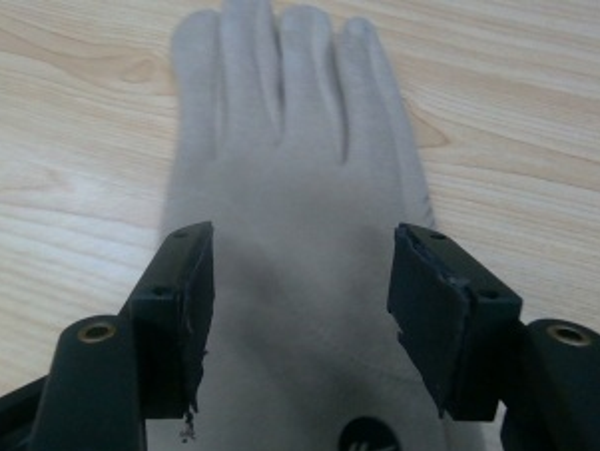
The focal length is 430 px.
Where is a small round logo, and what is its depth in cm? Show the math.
Pixel: (367, 444)
Opposite edges: (339, 448), (401, 448)
Apparent size = 401 - 339 = 62 px
Actual size ≈ 1.3 cm
Depth = focal length · actual size / apparent size = 430 · 1.3 / 62 = 9.0 cm
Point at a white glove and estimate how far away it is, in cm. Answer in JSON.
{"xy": [298, 172], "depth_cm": 13.8}
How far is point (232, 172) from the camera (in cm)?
14.1
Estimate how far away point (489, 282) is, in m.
0.074
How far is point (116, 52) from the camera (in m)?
0.184
